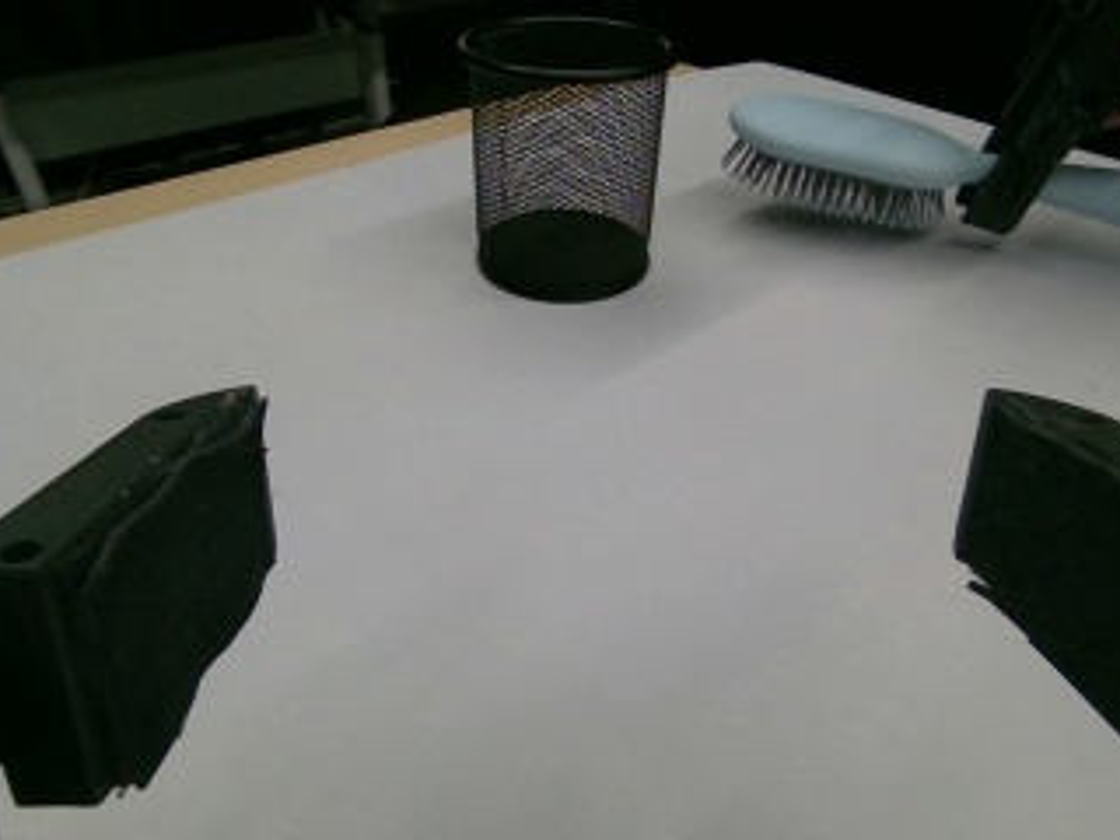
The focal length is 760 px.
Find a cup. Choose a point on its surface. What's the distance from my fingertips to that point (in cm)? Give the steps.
Where the fingertips would meet: pixel (633, 433), depth ≈ 11.2 cm
Cup: pixel (579, 169), depth ≈ 30.4 cm
Forward = object depth − fingertip depth = 30.4 − 11.2 = 19.2 cm
Right of the fingertips ≈ -0.5 cm
Down from the fingertips ≈ -10.2 cm
Straight-line distance = √(forward² + right² + down²) = √(19.2² + (-0.5)² + (-10.2)²) = 21.7 cm
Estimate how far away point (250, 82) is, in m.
1.603
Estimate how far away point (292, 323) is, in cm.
32.4
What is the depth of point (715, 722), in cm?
19.1
